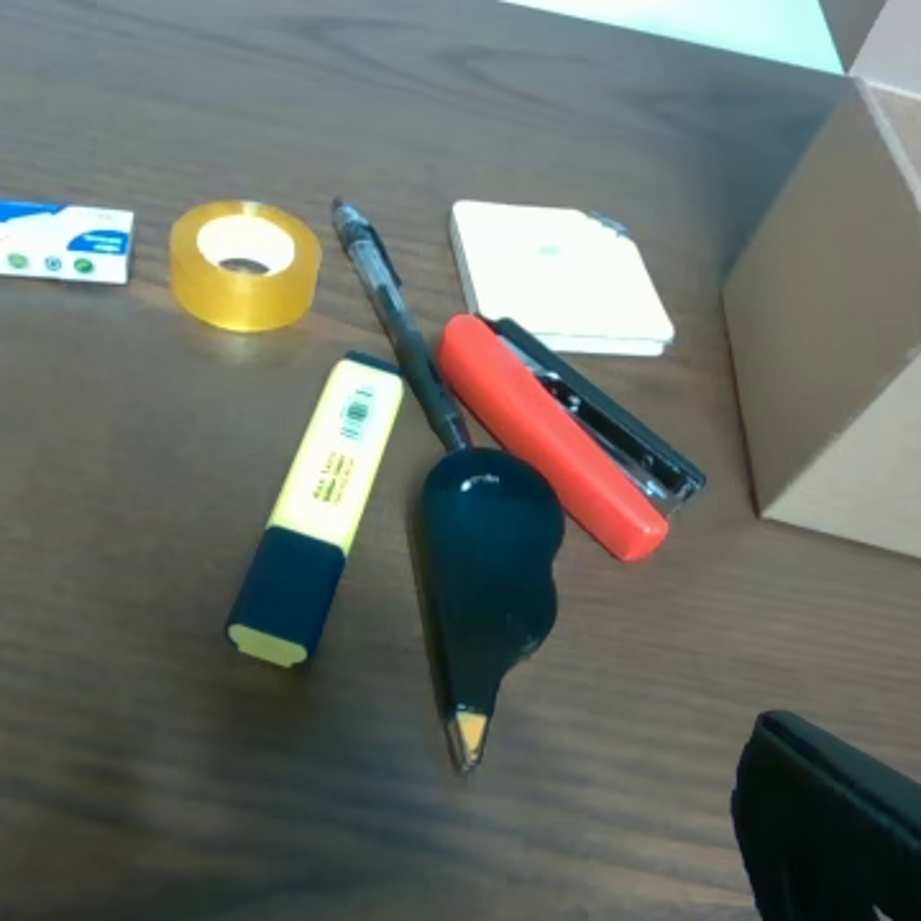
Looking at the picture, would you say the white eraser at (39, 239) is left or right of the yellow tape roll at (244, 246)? Left
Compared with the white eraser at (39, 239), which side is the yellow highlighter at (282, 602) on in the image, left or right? Right
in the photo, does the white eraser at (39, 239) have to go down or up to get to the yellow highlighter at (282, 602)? Down
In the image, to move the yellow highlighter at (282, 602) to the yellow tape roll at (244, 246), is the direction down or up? Up
